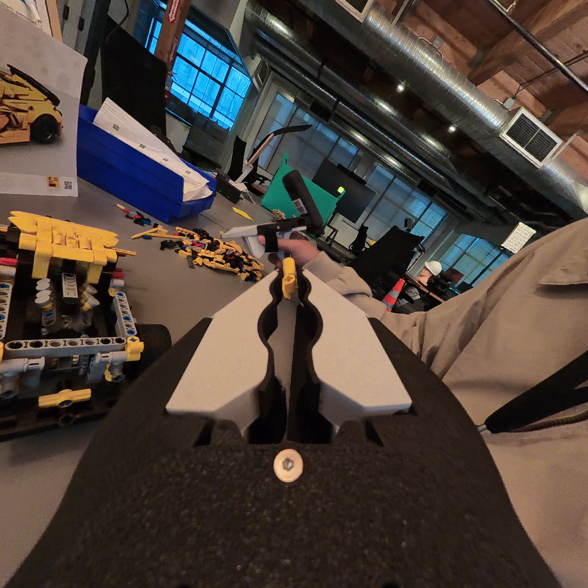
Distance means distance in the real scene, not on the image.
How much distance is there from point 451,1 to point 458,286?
3.90 m

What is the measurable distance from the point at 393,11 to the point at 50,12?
419.9 cm

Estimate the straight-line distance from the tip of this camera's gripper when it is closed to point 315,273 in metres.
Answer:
0.31

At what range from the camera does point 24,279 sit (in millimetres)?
185

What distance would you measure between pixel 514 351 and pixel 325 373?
0.31m

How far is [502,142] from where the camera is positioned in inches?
119.76

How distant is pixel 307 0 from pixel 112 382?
4.19 m

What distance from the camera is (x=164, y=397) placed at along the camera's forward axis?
0.219 feet

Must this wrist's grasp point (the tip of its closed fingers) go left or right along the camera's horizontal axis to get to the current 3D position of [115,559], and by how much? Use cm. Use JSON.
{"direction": "left", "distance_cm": 2.8}

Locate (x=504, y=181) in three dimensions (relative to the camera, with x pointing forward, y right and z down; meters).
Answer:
(4.495, 3.836, -2.045)

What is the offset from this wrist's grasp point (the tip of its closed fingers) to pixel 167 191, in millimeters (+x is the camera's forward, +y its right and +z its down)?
(316, -241, -181)

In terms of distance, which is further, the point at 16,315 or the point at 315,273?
the point at 315,273

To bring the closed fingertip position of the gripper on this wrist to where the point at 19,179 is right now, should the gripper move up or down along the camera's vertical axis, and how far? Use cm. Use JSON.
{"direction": "up", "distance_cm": 13.5}

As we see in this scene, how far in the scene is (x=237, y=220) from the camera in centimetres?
84.8

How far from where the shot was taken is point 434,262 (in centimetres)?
353.2

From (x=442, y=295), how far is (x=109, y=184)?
3.72 meters

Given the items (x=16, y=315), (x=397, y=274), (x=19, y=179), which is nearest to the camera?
(x=16, y=315)

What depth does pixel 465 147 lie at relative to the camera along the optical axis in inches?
173.63

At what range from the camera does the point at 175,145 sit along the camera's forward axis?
4.68 meters

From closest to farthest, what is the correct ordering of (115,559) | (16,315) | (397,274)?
(115,559), (16,315), (397,274)

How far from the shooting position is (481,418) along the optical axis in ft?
0.86

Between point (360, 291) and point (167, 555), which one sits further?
point (360, 291)

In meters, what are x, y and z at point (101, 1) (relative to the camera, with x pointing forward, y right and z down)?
(0.513, -0.400, -0.610)

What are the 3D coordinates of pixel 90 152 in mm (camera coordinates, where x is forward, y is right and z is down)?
(445, -368, -255)

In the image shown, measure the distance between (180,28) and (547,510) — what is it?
202.40 inches

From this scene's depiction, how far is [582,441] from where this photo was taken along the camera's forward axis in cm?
19.3

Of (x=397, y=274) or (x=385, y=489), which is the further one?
(x=397, y=274)
